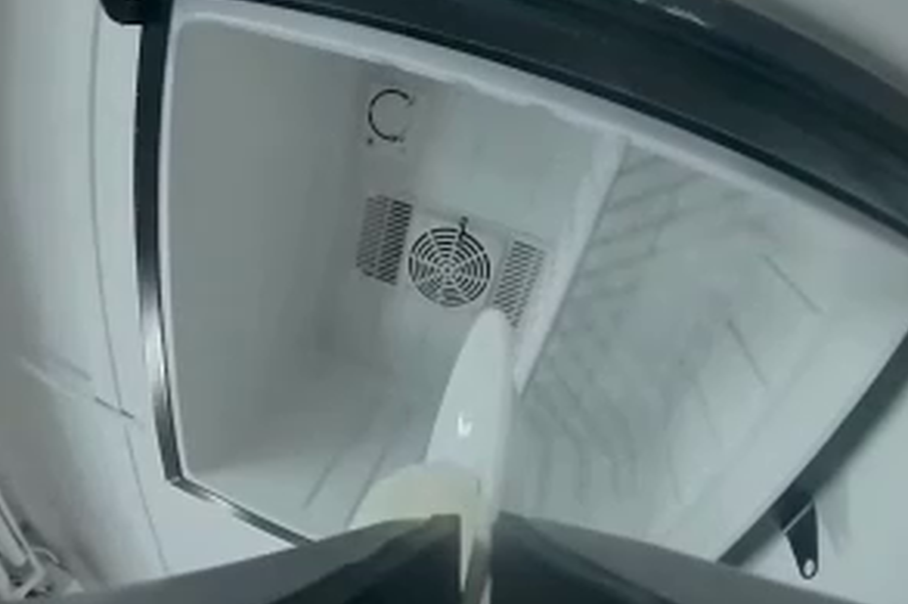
1. What gripper opening do I need for the fan grille at pixel (447,261)? (in centimetres)
approximately 8 cm
